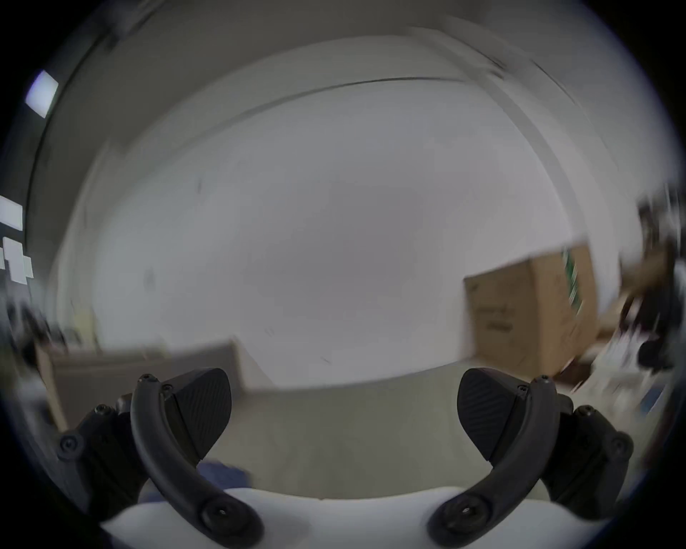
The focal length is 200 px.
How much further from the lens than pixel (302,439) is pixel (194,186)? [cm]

95.6 cm

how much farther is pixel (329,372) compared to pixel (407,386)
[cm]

23.8 cm

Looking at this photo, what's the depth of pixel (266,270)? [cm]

128.6 cm

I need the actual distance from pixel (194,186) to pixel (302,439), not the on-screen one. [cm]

216.2 cm

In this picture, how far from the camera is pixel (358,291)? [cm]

120.9 cm

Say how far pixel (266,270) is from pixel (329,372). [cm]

77.3 cm

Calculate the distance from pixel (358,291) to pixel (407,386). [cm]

60.5 cm

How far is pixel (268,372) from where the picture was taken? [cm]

117.3 cm

